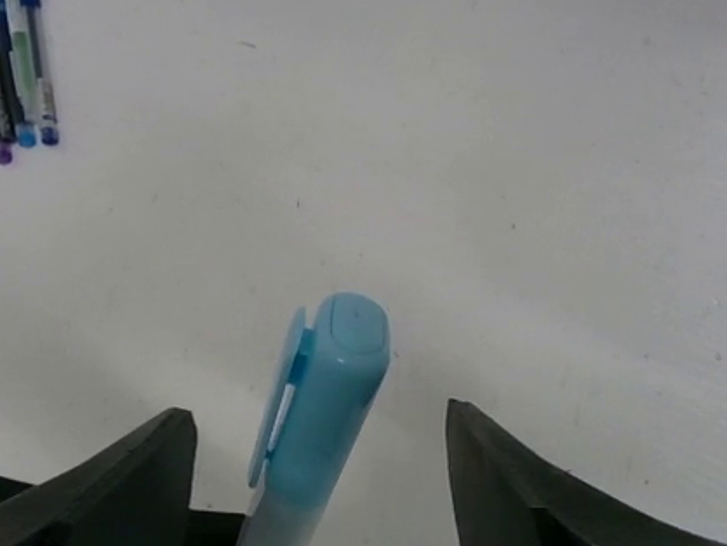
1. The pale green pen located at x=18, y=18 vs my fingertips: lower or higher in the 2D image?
higher
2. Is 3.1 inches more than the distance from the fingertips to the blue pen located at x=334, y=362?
yes
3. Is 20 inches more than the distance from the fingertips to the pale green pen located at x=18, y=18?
yes
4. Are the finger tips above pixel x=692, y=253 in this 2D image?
no
